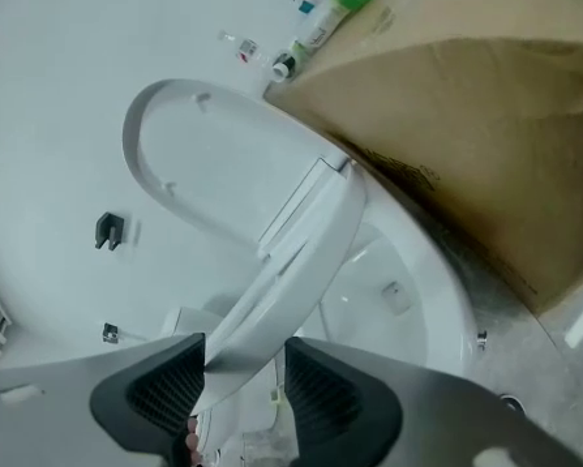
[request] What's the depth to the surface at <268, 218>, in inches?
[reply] Maybe 22.3 inches.
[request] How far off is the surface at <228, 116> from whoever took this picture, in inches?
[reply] The camera is 16.1 inches from the surface at <228, 116>.
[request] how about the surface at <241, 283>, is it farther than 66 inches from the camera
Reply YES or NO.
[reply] NO
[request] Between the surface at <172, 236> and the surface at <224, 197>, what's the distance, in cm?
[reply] About 50.7 centimeters.
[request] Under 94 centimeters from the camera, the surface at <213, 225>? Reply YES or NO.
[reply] YES
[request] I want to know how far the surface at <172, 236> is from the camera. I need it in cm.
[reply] It's about 83.4 centimeters away.
